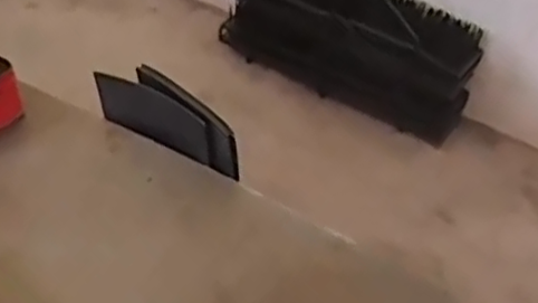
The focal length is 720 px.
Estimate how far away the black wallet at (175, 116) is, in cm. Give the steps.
Edges: (94, 77), (237, 145)
True span ~ 16.3 cm
Span in pixels = sqrt((237 - 94)**2 + (145 - 77)**2) = 158 px
Depth = focal length * true span / span in pixels = 720 * 16.3 / 158 = 74.3 cm
